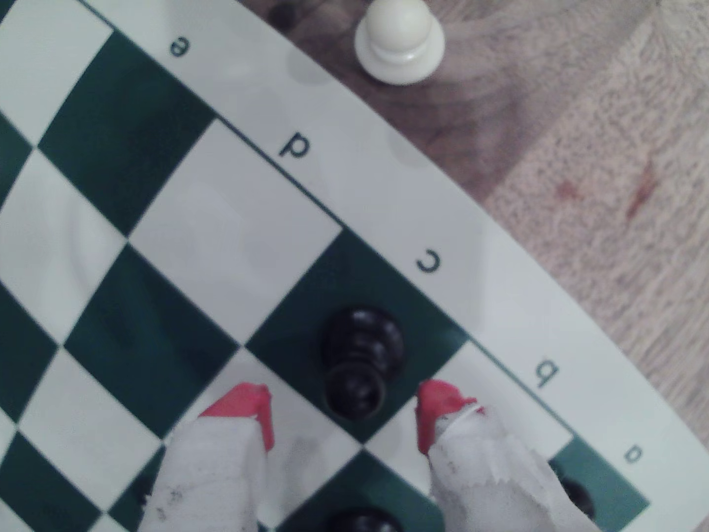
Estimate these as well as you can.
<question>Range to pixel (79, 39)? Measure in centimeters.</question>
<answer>13 cm</answer>
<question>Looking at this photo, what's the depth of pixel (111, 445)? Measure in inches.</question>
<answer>6 in</answer>
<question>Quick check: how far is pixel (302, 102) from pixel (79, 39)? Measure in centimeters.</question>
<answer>6 cm</answer>
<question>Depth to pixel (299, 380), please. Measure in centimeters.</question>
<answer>14 cm</answer>
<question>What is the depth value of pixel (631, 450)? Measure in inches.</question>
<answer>5 in</answer>
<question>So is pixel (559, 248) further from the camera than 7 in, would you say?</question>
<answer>No</answer>
